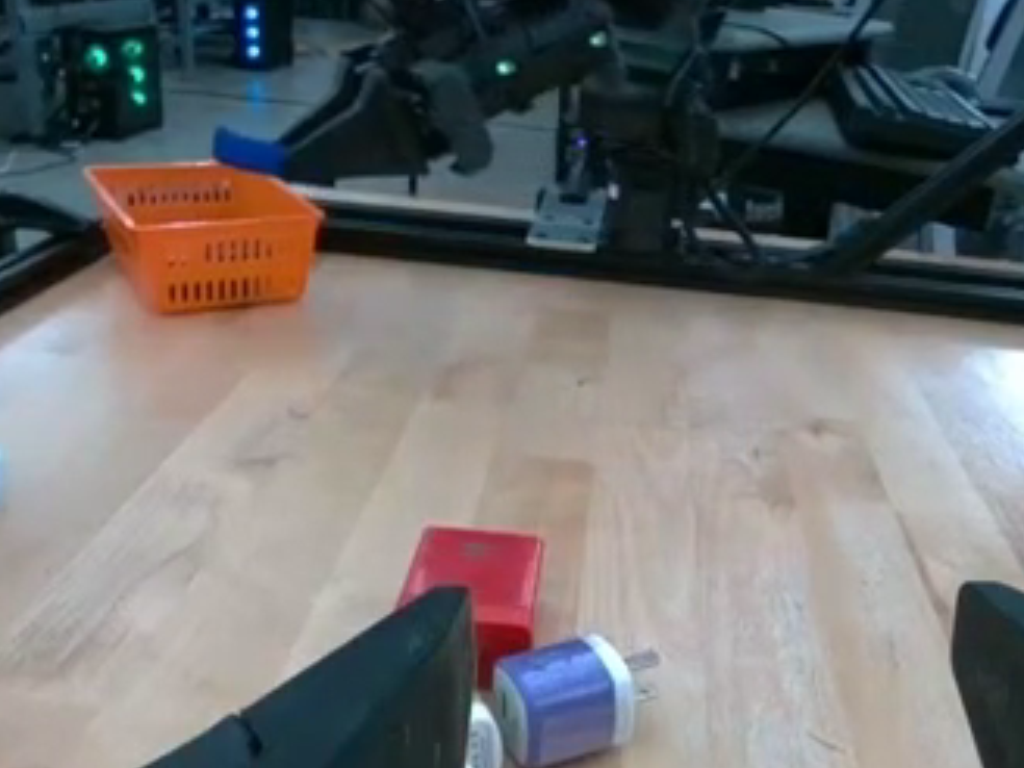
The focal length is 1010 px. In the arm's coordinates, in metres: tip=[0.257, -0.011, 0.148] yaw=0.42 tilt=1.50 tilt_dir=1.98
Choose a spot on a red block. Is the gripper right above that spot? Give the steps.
Red block: pixel (466, 557)
Where the gripper would land: below the image
Error right in the image: about -0.051 m
Error up in the image: about 0.209 m
Image right, in the arm's axes = (cos(yaw), sin(yaw)) = (cos(0.42), sin(0.42)) = (0.913, 0.408)
Image up, in the arm's axes = (-sin(yaw), cos(yaw)) = (-0.408, 0.913)
Move = error right * image right + error up * image up = -0.051 * (0.913, 0.408) + 0.209 * (-0.408, 0.913) = (-0.132, 0.170) m
Goal = tip + move = (0.257, -0.011) + (-0.132, 0.170) = (0.125, 0.159) m
Length of the move = sqrt((-0.132)^2 + 0.170^2) = 0.215 m
Lined up (within 0.02 m)? 0.215 >= 0.02, so no
